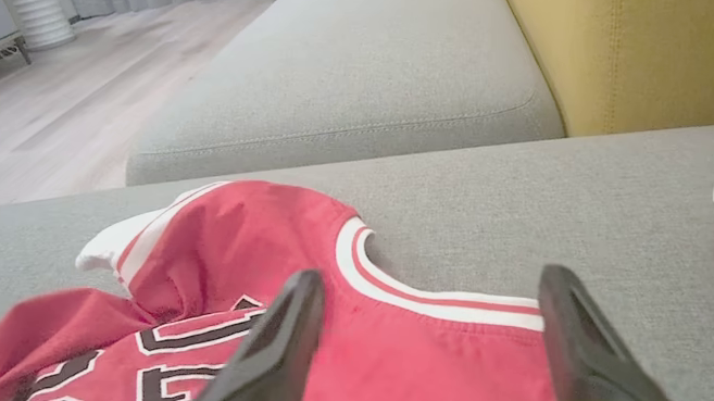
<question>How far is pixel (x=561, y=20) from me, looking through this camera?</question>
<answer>62.9cm</answer>
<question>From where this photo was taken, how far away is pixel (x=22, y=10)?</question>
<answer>314.9cm</answer>
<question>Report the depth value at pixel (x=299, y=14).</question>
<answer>107.9cm</answer>
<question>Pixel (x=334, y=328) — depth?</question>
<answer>25.0cm</answer>
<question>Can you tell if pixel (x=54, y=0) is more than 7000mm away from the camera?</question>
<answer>no</answer>
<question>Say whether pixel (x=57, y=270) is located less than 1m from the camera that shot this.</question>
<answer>yes</answer>
